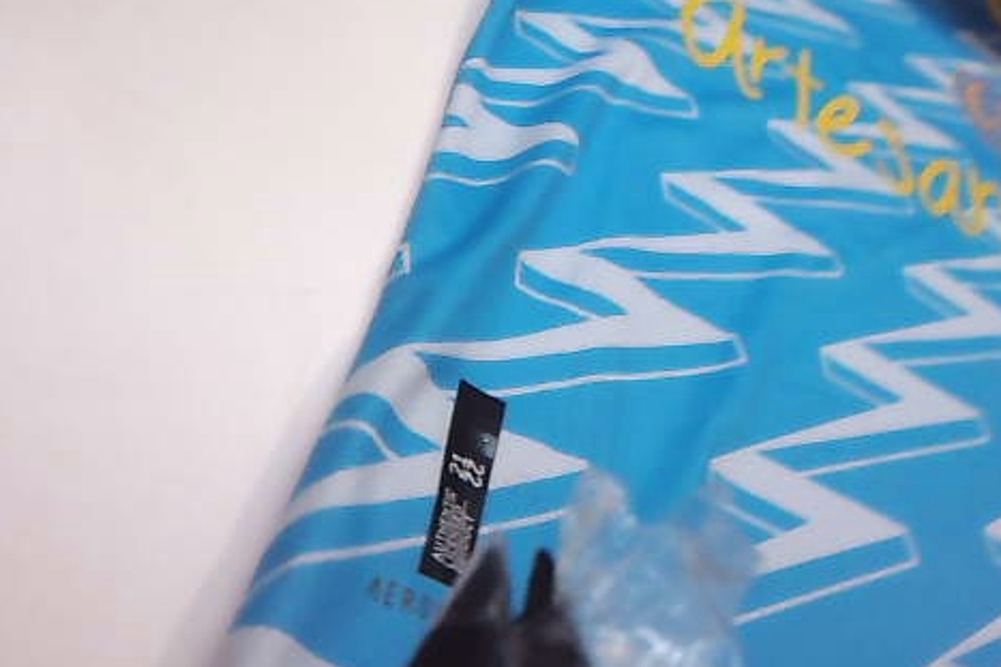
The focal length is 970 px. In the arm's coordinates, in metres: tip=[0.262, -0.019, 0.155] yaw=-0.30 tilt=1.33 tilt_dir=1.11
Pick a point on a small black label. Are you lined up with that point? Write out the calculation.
Small black label: pixel (464, 511)
Where the gripper would land if lowered straight down: below the image
Offset right in the image ≈ 0.054 m
Offset up in the image ≈ 0.076 m
Image right, in the arm's axes = (cos(yaw), sin(yaw)) = (cos(-0.30), sin(-0.30)) = (0.955, -0.296)
Image up, in the arm's axes = (-sin(yaw), cos(yaw)) = (0.296, 0.955)
Move = offset right * image right + offset up * image up = 0.054 * (0.955, -0.296) + 0.076 * (0.296, 0.955) = (0.074, 0.057) m
New position = tip + move = (0.262, -0.019) + (0.074, 0.057) = (0.336, 0.038) m
Distance to move = sqrt(0.074^2 + 0.057^2) = 0.093 m
Lined up (within 0.02 m)? 0.093 >= 0.02, so no
